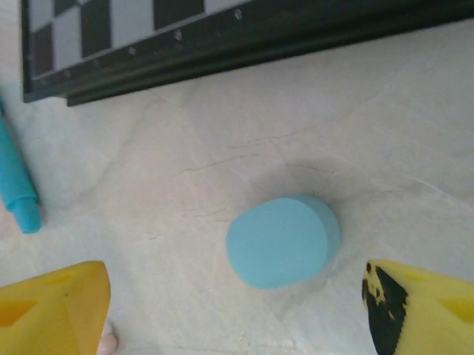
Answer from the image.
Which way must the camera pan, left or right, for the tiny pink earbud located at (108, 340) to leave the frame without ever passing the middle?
Right.
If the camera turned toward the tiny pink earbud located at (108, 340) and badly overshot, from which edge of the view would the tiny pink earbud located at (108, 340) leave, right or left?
Right.
